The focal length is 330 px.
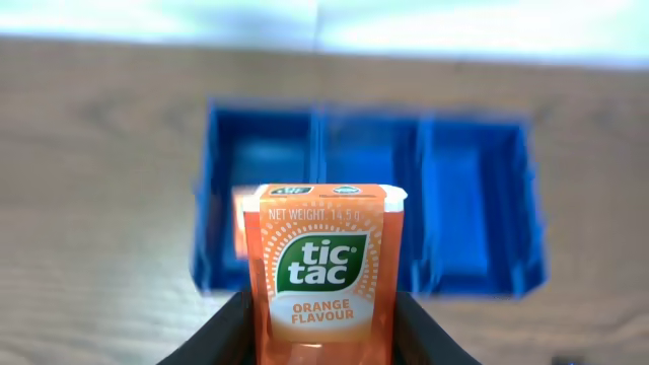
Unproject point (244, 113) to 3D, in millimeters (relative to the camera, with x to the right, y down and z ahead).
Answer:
(-68, -66, 310)

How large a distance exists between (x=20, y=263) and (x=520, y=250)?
1.615ft

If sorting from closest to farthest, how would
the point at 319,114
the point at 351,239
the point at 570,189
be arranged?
the point at 351,239 < the point at 319,114 < the point at 570,189

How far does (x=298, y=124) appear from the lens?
32.4 centimetres

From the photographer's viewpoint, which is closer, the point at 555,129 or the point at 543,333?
the point at 543,333

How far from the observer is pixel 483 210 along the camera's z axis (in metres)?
0.368

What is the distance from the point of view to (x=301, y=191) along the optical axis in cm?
7.6

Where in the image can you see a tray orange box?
(243,208)

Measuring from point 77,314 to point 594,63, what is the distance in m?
0.702

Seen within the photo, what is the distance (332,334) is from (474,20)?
0.405 m

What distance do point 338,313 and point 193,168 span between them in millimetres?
330

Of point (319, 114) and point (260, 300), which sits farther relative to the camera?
point (319, 114)

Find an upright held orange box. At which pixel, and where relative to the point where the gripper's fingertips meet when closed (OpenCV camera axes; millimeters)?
[327,264], offset (2, -17, -22)

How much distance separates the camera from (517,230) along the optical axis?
314mm

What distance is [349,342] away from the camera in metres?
0.078

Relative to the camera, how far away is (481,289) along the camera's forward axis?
0.331 meters

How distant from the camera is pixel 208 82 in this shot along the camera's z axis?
15.76 inches

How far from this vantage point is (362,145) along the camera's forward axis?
14.41 inches

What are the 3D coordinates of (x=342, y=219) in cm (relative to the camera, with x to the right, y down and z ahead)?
(0.6, 0.8, 7.3)
